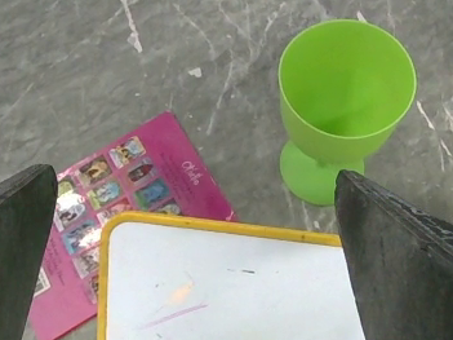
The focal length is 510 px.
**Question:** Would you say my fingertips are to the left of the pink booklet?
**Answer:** Nope

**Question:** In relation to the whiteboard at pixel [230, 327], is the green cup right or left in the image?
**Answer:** right

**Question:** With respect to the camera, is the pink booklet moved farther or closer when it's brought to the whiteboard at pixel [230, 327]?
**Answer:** closer

